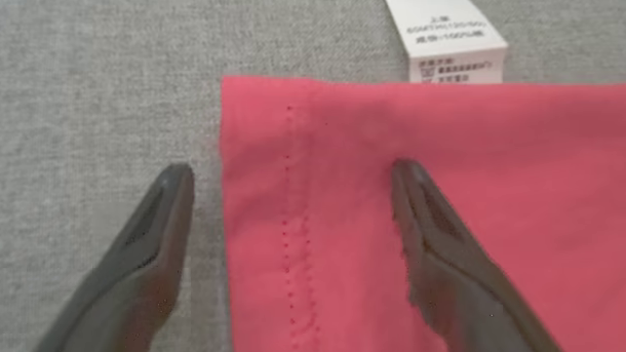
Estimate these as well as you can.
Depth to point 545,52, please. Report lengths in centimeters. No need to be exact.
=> I'd say 15 centimeters.
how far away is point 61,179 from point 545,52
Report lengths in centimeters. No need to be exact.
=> Approximately 13 centimeters.
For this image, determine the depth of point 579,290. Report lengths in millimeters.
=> The camera is 113 millimeters from point 579,290.
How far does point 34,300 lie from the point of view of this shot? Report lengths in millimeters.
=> Point 34,300 sits about 97 millimeters away.
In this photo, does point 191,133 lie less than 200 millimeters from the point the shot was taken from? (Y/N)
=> Y
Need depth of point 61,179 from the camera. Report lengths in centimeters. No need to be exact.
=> It's about 11 centimeters away.
